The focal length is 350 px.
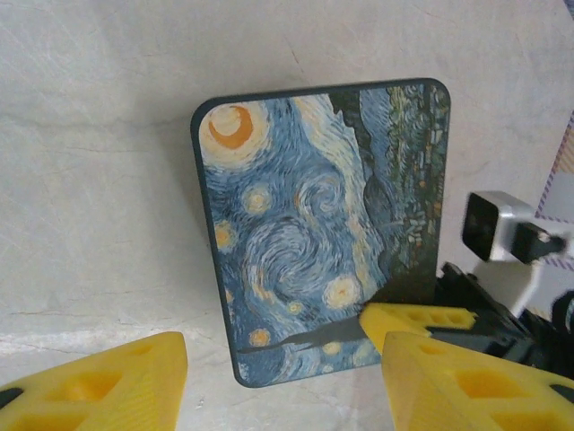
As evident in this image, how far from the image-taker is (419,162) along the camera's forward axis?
187 mm

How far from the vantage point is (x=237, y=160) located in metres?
0.169

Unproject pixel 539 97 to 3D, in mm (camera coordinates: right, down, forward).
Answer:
(384, -178, 519)

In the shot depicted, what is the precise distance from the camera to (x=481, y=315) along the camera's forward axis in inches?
8.16

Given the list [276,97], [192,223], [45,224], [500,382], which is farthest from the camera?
[192,223]

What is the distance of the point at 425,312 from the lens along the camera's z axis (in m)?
0.205

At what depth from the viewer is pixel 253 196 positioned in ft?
0.579

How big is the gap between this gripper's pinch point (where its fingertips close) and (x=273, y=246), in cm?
9.7

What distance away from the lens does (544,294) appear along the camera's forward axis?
2.184 feet

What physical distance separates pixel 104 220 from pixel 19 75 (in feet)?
0.276

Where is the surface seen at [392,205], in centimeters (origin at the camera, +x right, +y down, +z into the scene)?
(6.1, -0.6, 19.3)

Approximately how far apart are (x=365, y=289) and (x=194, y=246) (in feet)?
0.394

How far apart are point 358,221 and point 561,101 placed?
1.958 ft

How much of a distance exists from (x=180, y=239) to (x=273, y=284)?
83 mm

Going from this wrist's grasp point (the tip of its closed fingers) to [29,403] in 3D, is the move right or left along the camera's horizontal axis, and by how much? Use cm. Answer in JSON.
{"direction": "left", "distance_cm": 4.4}

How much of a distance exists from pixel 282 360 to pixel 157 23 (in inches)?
8.31

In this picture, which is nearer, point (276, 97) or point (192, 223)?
point (276, 97)

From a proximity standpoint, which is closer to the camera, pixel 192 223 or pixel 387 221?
pixel 387 221

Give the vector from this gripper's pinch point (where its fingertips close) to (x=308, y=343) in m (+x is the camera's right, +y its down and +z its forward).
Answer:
(0.015, 0.042, 0.122)

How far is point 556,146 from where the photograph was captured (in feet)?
1.999

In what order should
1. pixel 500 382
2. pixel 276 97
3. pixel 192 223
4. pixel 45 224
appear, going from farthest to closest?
pixel 192 223 > pixel 45 224 > pixel 276 97 > pixel 500 382

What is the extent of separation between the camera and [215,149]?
6.49 inches

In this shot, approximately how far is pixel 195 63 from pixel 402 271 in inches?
7.07

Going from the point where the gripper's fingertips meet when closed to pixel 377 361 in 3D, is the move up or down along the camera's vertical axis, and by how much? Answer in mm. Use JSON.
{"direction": "down", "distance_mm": 61}

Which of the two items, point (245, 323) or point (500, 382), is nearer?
point (500, 382)

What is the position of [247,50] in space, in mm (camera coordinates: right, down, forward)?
(-23, -111, 235)

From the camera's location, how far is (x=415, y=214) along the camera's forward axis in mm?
198
